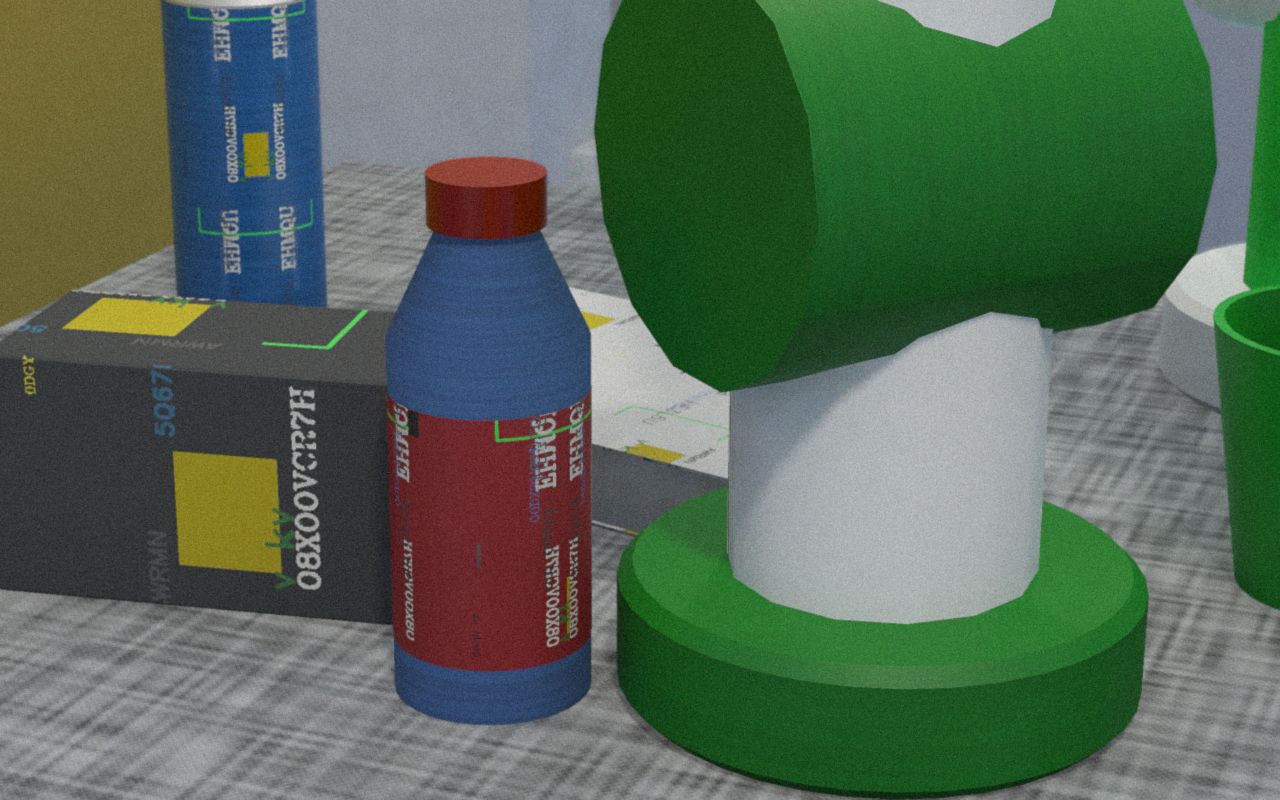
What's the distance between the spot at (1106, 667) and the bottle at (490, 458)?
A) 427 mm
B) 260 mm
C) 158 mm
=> C) 158 mm
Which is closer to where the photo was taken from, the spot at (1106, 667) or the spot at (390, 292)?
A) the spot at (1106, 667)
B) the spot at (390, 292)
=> A) the spot at (1106, 667)
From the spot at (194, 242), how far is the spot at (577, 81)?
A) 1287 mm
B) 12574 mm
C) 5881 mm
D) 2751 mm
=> D) 2751 mm
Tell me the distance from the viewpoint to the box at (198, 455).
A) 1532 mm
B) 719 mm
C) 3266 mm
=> B) 719 mm
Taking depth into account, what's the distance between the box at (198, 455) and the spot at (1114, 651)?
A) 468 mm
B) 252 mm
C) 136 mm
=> B) 252 mm
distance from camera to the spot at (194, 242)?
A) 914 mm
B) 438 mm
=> A) 914 mm
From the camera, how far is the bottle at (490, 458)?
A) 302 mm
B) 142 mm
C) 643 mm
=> C) 643 mm
